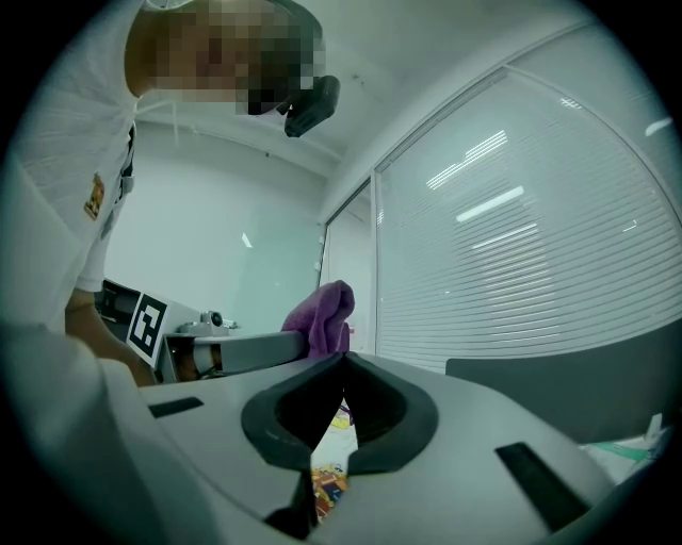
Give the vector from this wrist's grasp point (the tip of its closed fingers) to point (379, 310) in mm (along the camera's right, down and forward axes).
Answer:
(197, 147, 710)

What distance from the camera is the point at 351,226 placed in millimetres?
1704

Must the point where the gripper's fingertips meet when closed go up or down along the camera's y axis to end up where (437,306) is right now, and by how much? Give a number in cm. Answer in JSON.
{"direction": "down", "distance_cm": 7.9}

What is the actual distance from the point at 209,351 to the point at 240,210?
1938 millimetres

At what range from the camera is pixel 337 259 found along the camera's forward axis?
1.806 m

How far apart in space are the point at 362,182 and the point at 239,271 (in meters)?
1.449

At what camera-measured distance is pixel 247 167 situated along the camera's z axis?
67.99 inches

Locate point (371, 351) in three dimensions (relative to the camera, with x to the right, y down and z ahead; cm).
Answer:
(14.2, 40.6, 76.2)

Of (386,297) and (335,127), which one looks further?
(335,127)

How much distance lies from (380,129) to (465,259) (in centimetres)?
162.9

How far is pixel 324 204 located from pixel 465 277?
1915 mm

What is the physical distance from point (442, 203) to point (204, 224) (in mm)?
2037

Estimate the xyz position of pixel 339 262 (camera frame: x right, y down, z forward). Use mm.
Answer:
(-45, -107, 1771)

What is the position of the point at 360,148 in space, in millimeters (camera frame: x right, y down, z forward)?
(200, -1441, 1597)

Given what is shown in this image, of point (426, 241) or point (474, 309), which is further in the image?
point (426, 241)

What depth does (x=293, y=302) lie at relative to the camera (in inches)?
61.64

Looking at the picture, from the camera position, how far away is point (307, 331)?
5.29 inches

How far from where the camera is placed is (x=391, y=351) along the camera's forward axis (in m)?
0.684

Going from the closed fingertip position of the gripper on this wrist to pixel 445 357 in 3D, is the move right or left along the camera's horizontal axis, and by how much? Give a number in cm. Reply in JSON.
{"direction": "right", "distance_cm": 37.0}

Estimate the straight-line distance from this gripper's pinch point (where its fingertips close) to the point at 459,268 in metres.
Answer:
0.613

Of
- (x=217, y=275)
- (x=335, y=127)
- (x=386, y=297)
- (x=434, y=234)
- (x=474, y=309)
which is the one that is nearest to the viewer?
(x=474, y=309)

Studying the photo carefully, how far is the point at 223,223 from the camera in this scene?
143.2cm

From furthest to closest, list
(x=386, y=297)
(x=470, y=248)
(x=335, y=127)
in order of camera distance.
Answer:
(x=335, y=127)
(x=386, y=297)
(x=470, y=248)

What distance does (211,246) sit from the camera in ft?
4.350

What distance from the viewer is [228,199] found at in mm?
1511

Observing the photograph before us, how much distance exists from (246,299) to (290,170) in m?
1.859

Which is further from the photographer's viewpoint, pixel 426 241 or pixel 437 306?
pixel 426 241
